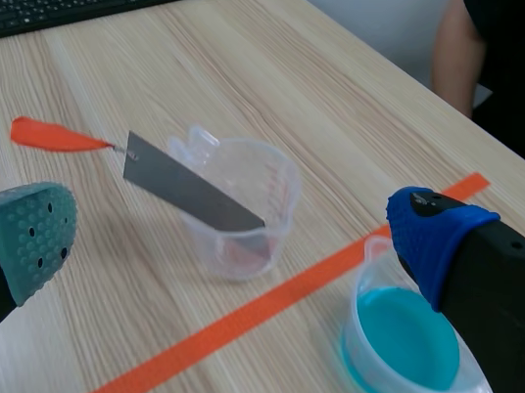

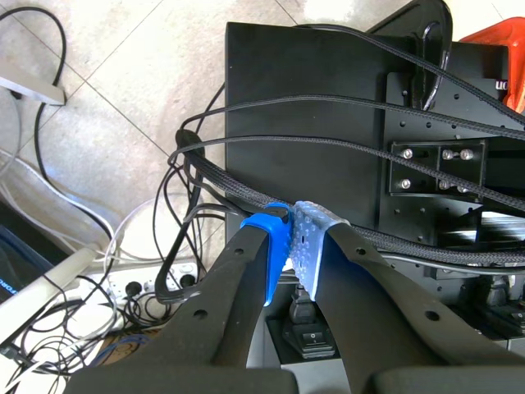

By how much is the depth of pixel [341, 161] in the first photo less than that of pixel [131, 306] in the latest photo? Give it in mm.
375

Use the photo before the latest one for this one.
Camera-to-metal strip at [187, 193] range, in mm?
273

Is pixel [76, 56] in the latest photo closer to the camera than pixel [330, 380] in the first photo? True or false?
False

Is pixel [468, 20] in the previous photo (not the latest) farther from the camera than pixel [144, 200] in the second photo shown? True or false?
False

